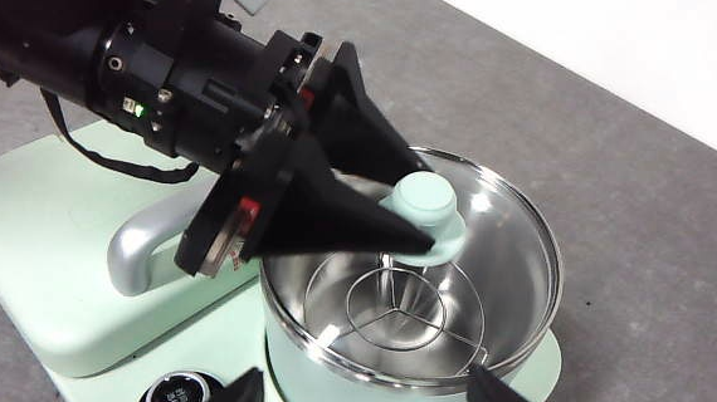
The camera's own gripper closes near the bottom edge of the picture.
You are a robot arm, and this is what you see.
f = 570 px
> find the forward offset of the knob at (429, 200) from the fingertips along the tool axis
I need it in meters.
0.153 meters
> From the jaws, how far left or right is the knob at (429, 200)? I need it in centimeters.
right 3.0 centimeters
